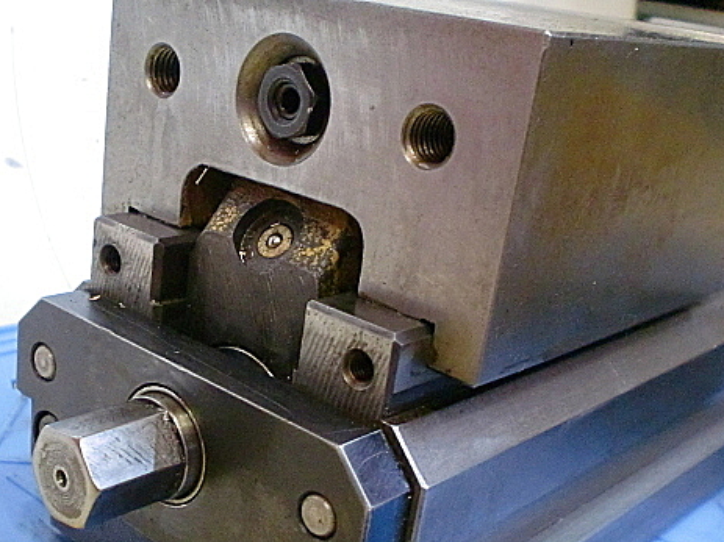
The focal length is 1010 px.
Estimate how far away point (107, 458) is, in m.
0.198
